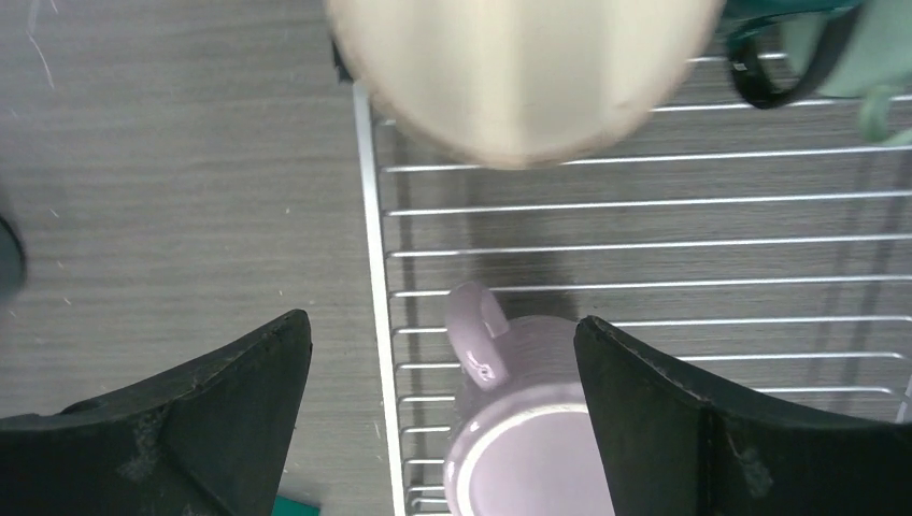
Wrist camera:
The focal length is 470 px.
Suppose the picture is shown in a mirror. Does the dish rack at pixel (732, 249) then appear on the left?
Options: yes | no
yes
If the hand sits mid-frame, which side of it, right or left, has more room to spare because of the dish rack at pixel (732, 249)?
Options: left | right
left
